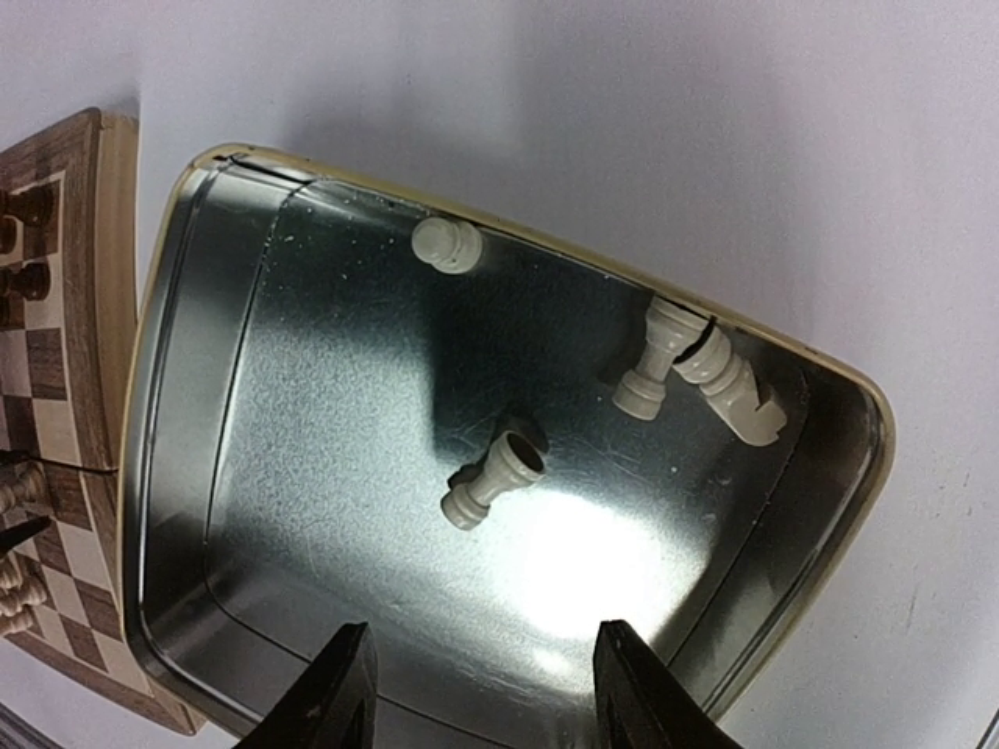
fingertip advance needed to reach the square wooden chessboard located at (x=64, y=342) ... 10 cm
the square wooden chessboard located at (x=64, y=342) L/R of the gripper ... Left
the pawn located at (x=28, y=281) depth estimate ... 16 cm
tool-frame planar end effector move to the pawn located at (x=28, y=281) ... Left: 18 cm and up: 5 cm
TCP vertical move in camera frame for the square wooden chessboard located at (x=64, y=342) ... Up
